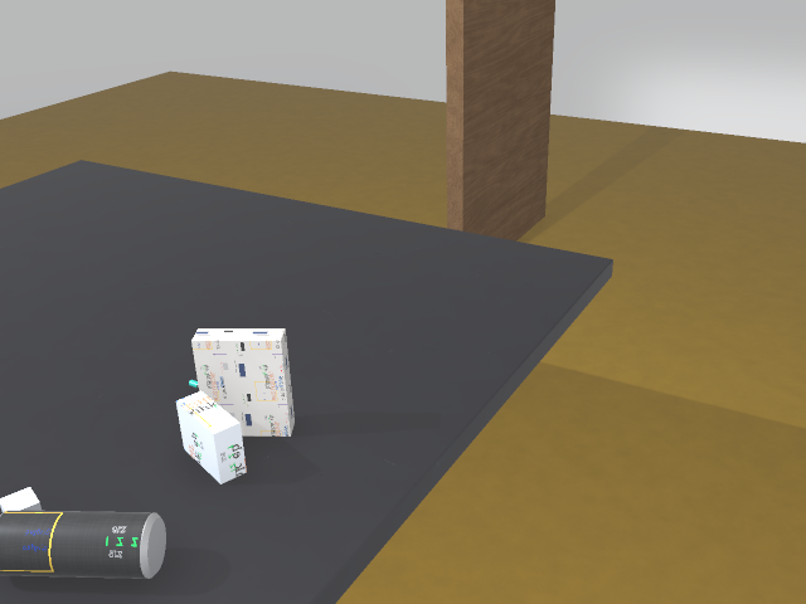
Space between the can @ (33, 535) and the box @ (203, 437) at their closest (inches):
3.6 inches
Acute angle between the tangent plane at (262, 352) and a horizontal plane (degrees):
90 deg
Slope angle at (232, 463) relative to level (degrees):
90 deg
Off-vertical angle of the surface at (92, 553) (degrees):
27 deg
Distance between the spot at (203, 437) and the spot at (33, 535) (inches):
7.0 inches
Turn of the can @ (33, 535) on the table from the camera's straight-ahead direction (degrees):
86 deg
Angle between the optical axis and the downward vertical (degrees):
63 deg
